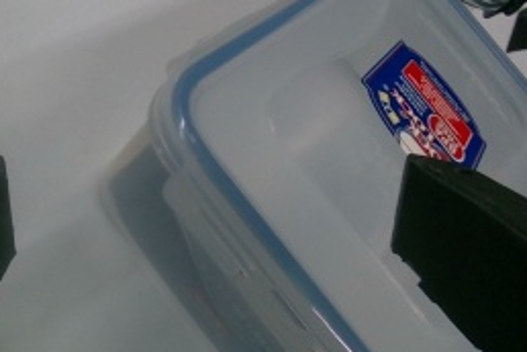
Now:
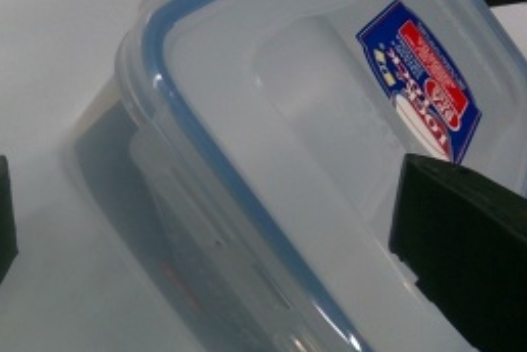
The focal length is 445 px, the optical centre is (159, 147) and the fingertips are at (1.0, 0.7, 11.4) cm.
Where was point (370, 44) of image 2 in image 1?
[374, 85]
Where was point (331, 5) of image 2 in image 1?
[339, 52]
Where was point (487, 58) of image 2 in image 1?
[492, 88]
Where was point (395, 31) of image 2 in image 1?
[398, 72]
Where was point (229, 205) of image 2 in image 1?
[251, 238]
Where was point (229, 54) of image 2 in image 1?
[248, 104]
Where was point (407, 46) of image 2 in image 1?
[411, 84]
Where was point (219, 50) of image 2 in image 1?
[239, 101]
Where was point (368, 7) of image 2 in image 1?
[373, 51]
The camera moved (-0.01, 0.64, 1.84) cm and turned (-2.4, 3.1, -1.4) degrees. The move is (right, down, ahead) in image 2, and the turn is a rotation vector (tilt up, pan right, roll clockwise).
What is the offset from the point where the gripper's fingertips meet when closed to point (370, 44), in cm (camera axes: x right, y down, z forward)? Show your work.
Match in image 1: (374, 85)
Lens distortion: small
With the camera's turn undone = (374, 85) rotated by (2.4, -3.1, 1.4) degrees = (348, 73)
Parallax in y = 73 - 44 = 29 px
Pixels from centre = 73 - 147 = -74 px
Depth = (focal length * move down - pixels from centre * move ahead) / parallax = (445 * 0.64 - (-74) * 1.84) / 29 = (284.8 - (-136.16)) / 29 = 420.96 / 29 = 14.5 cm
Right of the camera = (x - centre x) * depth / focal length = (370 - 159) * 14.5 / 445 = 6.9 cm
Down from the camera = (y - centre y) * depth / focal length = (44 - 147) * 14.5 / 445 = -3.4 cm
Offset = (right, down, depth) - fingertips = (6.9, -3.4, 14.5) - (1.0, 0.7, 11.4) = (5.9, -4.1, 3.1) cm
Between the fingers? no
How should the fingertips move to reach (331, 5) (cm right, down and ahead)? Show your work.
Match in image 1: (339, 52)
Lens distortion: small
With the camera's turn undone = (339, 52) rotated by (2.4, -3.1, 1.4) degrees = (316, 39)
Parallax in y = 39 - 5 = 34 px
Pixels from centre = 39 - 147 = -108 px
Depth = (focal length * move down - pixels from centre * move ahead) / parallax = (445 * 0.64 - (-108) * 1.84) / 34 = (284.8 - (-198.72)) / 34 = 483.52 / 34 = 14.2 cm
Right of the camera = (x - centre x) * depth / focal length = (331 - 159) * 14.2 / 445 = 5.5 cm
Down from the camera = (y - centre y) * depth / focal length = (5 - 147) * 14.2 / 445 = -4.5 cm
Offset = (right, down, depth) - fingertips = (5.5, -4.5, 14.2) - (1.0, 0.7, 11.4) = (4.5, -5.2, 2.8) cm
Between the fingers? no
